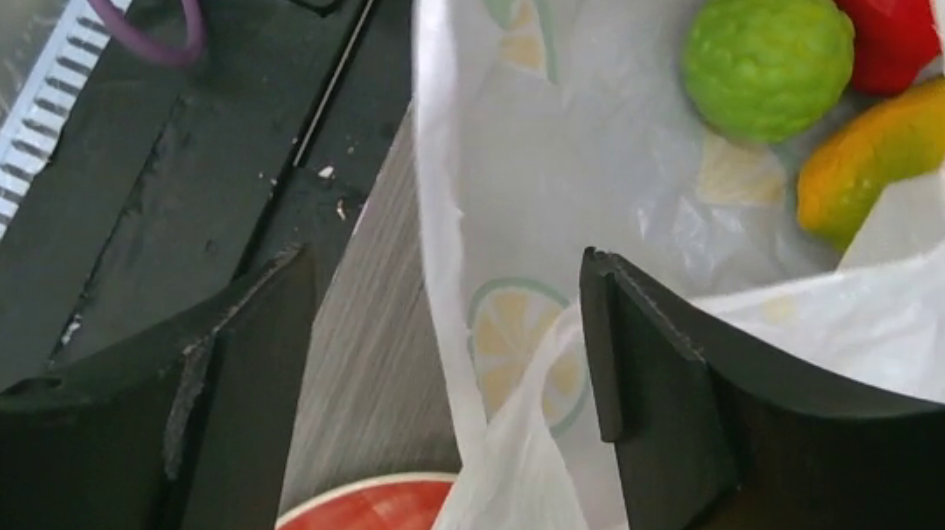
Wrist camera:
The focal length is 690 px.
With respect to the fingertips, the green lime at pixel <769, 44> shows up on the right side of the frame.
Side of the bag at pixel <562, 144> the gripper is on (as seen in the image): left
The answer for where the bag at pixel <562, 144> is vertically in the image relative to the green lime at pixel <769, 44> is down.
